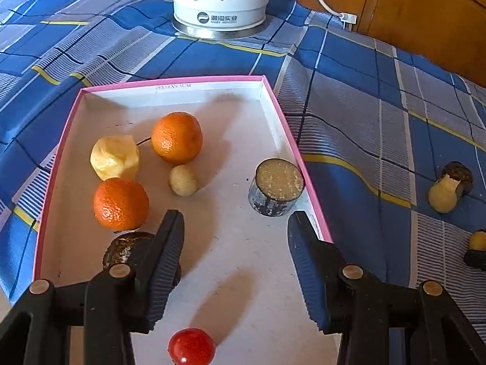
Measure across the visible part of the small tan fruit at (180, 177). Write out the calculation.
True span: about 2.3 cm
Endpoints: (175, 167), (189, 195)
Apparent span = sqrt((189 - 175)^2 + (195 - 167)^2) = 31 px
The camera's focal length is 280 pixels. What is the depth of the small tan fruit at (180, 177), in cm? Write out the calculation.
Depth = focal length * true span / apparent span = 280 * 2.3 / 31 = 20.8 cm
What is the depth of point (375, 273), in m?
0.16
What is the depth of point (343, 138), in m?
0.25
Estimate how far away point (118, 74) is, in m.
0.31
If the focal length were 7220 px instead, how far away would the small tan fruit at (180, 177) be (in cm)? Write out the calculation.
Depth = focal length * true span / apparent span = 7220 * 2.3 / 31 = 535.7 cm
